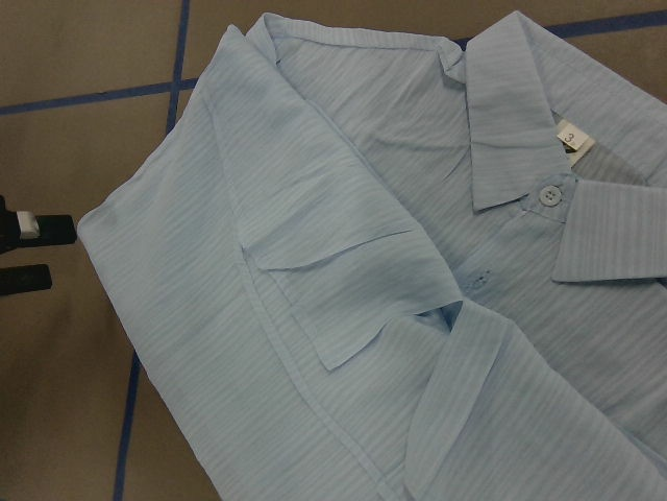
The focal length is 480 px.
[request] Camera distance of point (165, 440)?
[reply] 38.2 cm.
[request] Work out how far point (532, 48) is from the camera's viewpoint.
[reply] 32.5 cm.
[request] Determine the distance from point (576, 377) to point (414, 113).
[reply] 20.4 cm.
[request] distance from camera to point (651, 96)?
[reply] 29.3 cm.
[request] I'd like the distance from the camera to point (414, 113).
[reply] 34.8 cm.
[request] What's the range from the camera to point (206, 170)?
[reply] 41.0 cm.
[request] Estimate how far from the lens point (650, 415) is.
[reply] 26.8 cm.
[request] what is distance of point (576, 377) to the camera
[reply] 28.5 cm.
